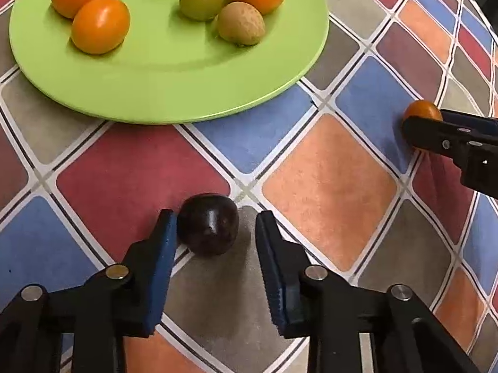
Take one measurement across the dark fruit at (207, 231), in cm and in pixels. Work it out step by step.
Real size ≈ 2.7 cm
Edges: (207, 193), (207, 255)
Size in pixels = 255 − 193 = 62 px
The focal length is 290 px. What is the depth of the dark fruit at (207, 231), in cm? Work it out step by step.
Depth = focal length × real size ÷ size in pixels = 290 × 2.7 ÷ 62 = 12.6 cm
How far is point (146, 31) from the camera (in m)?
0.167
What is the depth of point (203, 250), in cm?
11.9
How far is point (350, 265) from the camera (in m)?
0.136
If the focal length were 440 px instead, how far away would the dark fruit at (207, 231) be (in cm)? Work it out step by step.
Depth = focal length × real size ÷ size in pixels = 440 × 2.7 ÷ 62 = 19.2 cm
